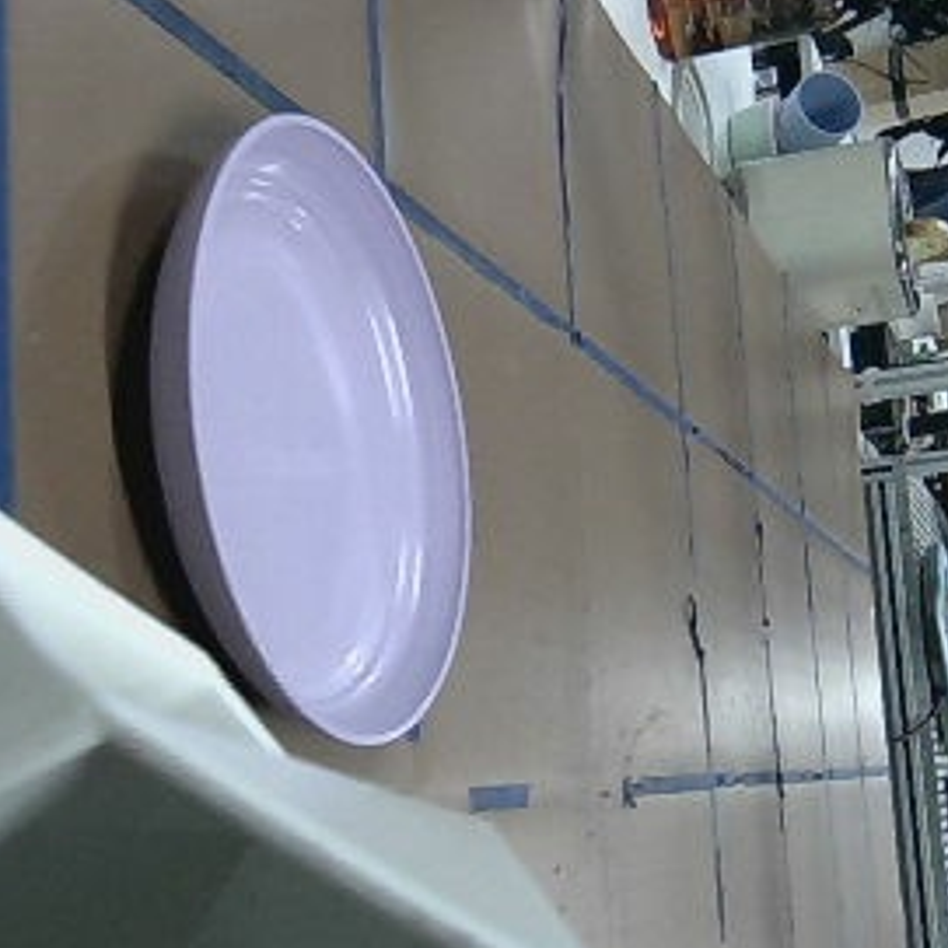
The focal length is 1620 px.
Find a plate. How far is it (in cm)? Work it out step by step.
Location: (302, 362)
Endpoints: (264, 122), (352, 739)
Apparent size = √((352 - 264)² + (739 - 122)²) = 623 px
True size ≈ 18.8 cm
Distance from the camera = focal length × true size / apparent size = 1620 × 18.8 / 623 = 48.9 cm
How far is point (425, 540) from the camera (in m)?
0.592
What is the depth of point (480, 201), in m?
0.740
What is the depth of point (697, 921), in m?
0.970
